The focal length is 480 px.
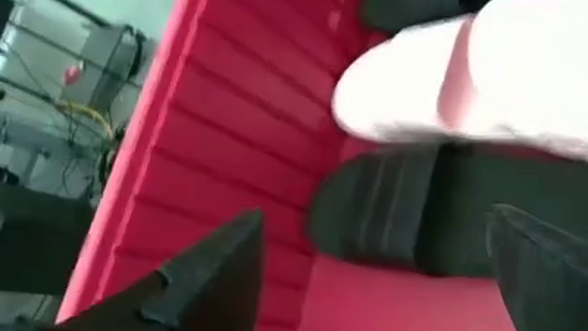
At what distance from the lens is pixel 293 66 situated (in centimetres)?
36.5

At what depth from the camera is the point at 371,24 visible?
0.418m

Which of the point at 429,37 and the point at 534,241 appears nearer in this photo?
the point at 534,241

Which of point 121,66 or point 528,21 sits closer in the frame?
point 528,21

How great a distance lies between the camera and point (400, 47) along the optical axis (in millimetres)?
371

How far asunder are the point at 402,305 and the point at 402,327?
0.61 inches

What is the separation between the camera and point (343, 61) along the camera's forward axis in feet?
1.342

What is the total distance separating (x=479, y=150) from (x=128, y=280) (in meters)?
0.237

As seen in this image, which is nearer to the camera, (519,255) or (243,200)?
(519,255)

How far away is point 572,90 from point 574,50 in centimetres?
2.1

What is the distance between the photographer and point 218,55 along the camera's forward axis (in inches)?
12.32

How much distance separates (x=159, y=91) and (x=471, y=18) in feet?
0.733

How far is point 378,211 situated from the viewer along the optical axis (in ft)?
1.102

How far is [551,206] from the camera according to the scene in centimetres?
27.2

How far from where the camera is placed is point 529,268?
0.085 meters

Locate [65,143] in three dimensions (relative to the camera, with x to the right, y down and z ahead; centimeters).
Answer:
(-103.9, -10.5, 224.7)

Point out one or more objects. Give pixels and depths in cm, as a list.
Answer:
- pink slide (547, 62): 24.8 cm

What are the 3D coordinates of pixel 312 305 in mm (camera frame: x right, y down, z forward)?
(16, 114, 398)
